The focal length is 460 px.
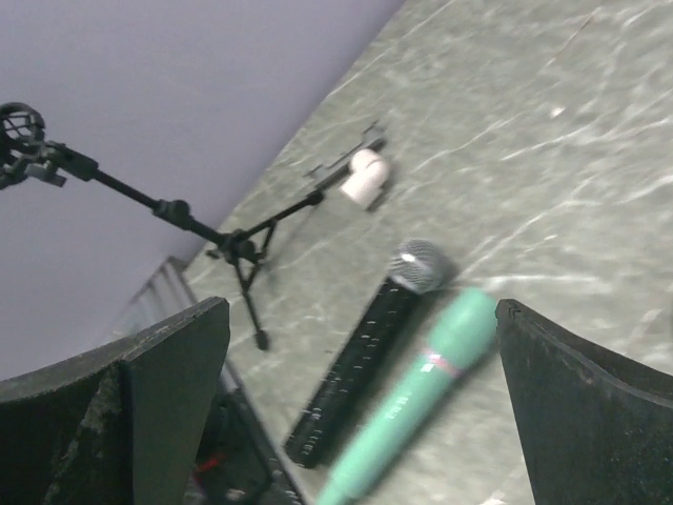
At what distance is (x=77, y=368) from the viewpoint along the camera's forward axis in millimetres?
92

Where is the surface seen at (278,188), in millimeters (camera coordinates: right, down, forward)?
(-79, -87, 637)

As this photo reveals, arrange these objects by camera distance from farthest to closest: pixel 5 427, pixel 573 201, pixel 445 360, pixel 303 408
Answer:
pixel 303 408 → pixel 573 201 → pixel 445 360 → pixel 5 427

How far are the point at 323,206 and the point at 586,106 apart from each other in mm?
308

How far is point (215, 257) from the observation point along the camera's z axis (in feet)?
2.13

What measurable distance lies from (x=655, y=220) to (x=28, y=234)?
685 millimetres

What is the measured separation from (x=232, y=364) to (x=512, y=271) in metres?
0.34

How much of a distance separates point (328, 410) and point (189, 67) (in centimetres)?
45.3

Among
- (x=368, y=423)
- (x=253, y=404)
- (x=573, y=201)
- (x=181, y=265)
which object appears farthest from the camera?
(x=181, y=265)

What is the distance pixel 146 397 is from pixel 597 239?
0.36 m

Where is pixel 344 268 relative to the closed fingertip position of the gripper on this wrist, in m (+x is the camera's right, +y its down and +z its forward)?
(0.002, 0.000, 0.357)

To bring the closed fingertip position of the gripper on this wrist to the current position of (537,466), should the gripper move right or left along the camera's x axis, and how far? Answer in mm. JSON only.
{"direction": "right", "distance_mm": 40}

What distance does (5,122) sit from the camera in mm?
435

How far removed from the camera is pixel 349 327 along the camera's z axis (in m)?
0.47

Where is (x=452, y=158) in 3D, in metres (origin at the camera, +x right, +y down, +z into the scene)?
(0.125, -0.101, 0.479)

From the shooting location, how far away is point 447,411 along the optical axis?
37.5 centimetres

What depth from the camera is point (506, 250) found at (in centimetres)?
40.0

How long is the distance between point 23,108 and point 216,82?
0.24 meters

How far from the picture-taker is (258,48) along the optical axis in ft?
2.04

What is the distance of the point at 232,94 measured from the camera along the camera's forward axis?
25.06 inches

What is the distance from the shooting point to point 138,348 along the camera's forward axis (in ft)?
0.34

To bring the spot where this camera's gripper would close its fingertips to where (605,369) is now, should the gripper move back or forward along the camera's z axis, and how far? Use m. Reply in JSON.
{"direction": "back", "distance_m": 0.068}

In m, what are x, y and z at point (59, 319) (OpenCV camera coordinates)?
(-0.390, 0.095, 0.679)

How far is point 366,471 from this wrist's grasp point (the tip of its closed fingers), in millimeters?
274

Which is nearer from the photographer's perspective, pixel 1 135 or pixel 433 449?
pixel 433 449

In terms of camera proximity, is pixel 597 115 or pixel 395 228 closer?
pixel 597 115

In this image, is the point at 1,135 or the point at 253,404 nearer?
the point at 1,135
